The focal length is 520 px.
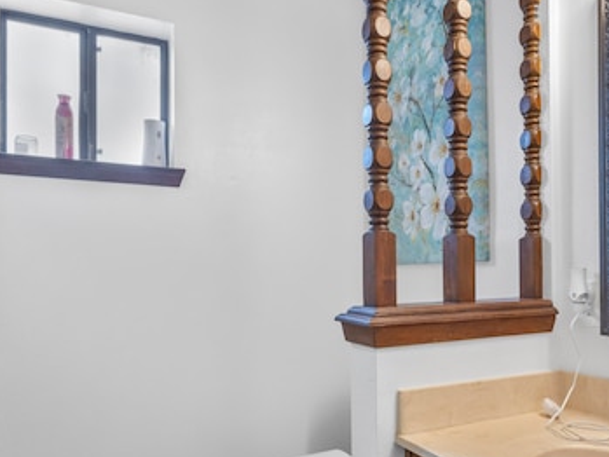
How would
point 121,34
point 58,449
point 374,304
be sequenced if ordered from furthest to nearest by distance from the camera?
point 121,34 > point 58,449 > point 374,304

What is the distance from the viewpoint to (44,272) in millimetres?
1907

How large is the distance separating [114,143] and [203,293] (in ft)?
2.30

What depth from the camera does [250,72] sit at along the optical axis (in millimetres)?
2236

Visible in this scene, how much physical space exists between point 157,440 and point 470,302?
140 cm

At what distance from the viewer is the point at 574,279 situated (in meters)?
1.17

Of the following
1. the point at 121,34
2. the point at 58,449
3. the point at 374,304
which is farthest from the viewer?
the point at 121,34

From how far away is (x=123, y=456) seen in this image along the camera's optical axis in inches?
76.2

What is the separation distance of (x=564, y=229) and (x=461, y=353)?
44cm

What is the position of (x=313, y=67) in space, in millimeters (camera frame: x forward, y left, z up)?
(2353, -51, 707)

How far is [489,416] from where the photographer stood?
1142mm

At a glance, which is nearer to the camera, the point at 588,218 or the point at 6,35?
the point at 588,218

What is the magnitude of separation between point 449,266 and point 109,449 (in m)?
1.47

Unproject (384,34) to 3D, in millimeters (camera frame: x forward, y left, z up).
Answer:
(1134, -178, 415)

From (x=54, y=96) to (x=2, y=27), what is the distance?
274mm

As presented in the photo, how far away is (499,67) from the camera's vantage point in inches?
62.6

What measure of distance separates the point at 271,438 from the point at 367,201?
4.59ft

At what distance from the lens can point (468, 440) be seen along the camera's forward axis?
3.32ft

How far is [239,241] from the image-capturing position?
85.3 inches

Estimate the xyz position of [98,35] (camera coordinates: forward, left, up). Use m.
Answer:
(2.20, 0.80, 0.75)

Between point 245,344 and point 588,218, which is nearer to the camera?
point 588,218

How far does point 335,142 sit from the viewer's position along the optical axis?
7.80ft

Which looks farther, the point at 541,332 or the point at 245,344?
the point at 245,344
